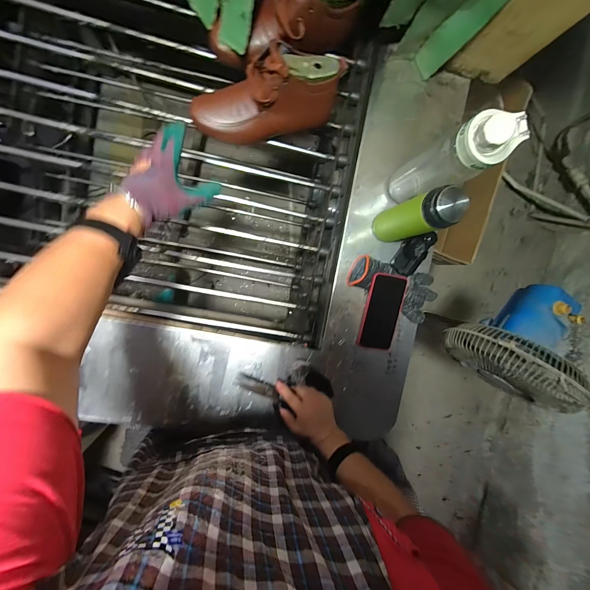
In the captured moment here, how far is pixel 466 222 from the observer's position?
2.643 feet

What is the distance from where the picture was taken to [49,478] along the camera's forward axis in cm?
17.2

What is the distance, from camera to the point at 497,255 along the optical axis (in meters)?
1.372

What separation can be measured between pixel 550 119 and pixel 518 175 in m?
0.228

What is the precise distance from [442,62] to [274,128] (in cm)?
33.7

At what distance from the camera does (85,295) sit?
264 millimetres

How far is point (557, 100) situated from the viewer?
4.172ft

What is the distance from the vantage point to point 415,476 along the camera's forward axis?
1.527 meters

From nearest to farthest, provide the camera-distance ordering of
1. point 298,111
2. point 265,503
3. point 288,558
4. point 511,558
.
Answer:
point 288,558 < point 265,503 < point 298,111 < point 511,558

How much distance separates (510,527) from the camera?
1331 mm

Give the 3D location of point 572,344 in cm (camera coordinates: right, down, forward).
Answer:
(115.9, 21.1, 121.3)

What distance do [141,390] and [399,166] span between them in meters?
0.679

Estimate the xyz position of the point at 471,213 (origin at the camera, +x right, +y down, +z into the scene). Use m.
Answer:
(0.480, -0.223, 0.793)

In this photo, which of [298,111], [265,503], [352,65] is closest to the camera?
[265,503]

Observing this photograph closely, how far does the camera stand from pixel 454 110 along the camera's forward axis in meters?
0.583

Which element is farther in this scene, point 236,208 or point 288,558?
point 236,208

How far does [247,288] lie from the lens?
4.049ft

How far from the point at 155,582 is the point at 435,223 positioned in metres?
0.496

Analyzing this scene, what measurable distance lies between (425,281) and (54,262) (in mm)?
622

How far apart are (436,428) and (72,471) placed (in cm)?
176.0

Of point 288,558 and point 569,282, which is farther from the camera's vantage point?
point 569,282

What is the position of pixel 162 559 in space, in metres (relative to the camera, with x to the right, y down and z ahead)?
(-0.088, 0.175, 0.174)

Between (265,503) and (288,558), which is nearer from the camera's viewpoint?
(288,558)
